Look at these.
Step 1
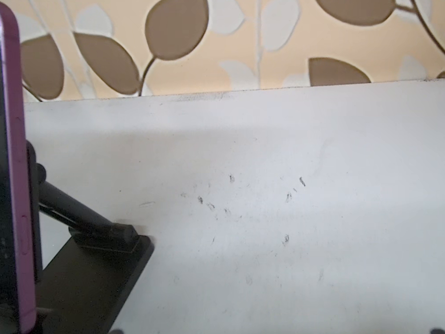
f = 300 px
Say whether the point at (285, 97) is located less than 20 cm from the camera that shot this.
No
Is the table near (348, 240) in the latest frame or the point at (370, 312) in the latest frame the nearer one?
point at (370, 312) in the latest frame
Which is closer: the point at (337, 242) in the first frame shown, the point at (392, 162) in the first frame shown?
point at (337, 242) in the first frame shown
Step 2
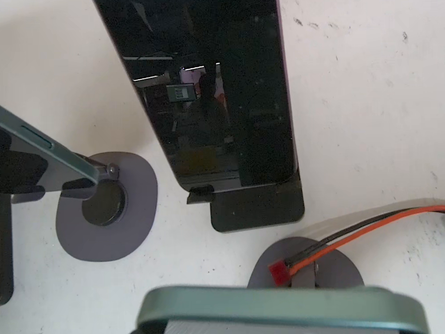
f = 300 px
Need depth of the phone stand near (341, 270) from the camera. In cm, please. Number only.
19.5
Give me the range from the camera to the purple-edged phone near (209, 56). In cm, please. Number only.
13.3
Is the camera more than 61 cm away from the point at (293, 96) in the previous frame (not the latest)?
No
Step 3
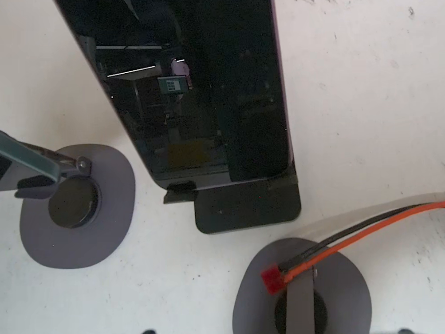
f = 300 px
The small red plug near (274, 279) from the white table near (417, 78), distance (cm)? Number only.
16.3
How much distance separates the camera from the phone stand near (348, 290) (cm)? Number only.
17.1
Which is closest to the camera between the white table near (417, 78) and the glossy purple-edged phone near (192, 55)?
glossy purple-edged phone
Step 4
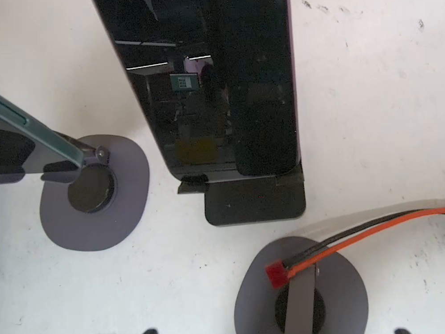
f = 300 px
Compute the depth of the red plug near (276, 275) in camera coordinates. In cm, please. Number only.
17.4
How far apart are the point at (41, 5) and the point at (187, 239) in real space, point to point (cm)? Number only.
24.5
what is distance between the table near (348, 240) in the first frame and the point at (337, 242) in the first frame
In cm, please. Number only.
0.9
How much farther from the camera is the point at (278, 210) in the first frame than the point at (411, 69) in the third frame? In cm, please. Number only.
6.5
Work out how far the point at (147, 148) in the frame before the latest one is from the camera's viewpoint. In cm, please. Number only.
14.5
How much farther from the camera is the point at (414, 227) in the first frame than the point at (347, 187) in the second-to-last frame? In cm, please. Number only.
3.1
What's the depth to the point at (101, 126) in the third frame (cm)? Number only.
24.6
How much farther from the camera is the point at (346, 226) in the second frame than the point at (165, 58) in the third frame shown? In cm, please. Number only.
8.7
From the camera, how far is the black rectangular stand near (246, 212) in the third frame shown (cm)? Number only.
19.5
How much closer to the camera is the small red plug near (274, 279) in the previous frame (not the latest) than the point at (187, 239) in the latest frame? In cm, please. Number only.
5.2
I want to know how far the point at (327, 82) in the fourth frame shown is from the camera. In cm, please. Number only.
21.9
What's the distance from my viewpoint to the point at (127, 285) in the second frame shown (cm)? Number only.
23.7
